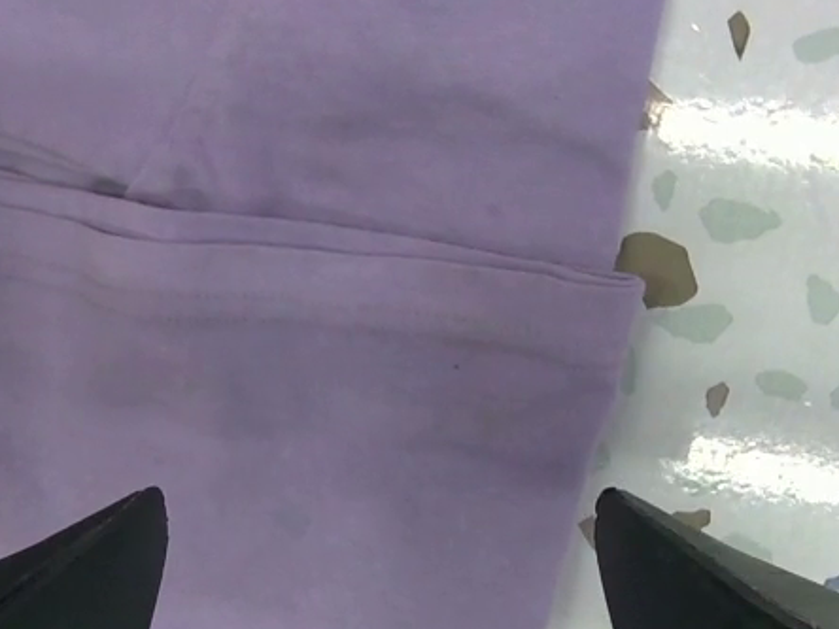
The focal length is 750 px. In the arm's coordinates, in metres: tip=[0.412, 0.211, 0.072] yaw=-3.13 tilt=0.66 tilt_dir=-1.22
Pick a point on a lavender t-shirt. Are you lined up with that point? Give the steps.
Lavender t-shirt: pixel (239, 427)
Going straight down, the gripper lands at: (434, 432)
Error right in the picture ≈ -0.058 m
Error up in the picture ≈ -0.003 m
Picture right, in the arm's axes = (cos(yaw), sin(yaw)) = (cos(-3.13), sin(-3.13)) = (-1.000, -0.012)
Picture up, in the arm's axes = (-sin(yaw), cos(yaw)) = (0.012, -1.000)
Move = error right · picture right + error up · picture up = -0.058 · (-1.000, -0.012) + (-0.003) · (0.012, -1.000) = (0.058, 0.004) m
Target = tip + move = (0.412, 0.211) + (0.058, 0.004) = (0.470, 0.215) m
Length of the move = √(0.058² + 0.004²) = 0.058 m
Lined up (within 0.02 m)? 0.058 ≥ 0.02, so no
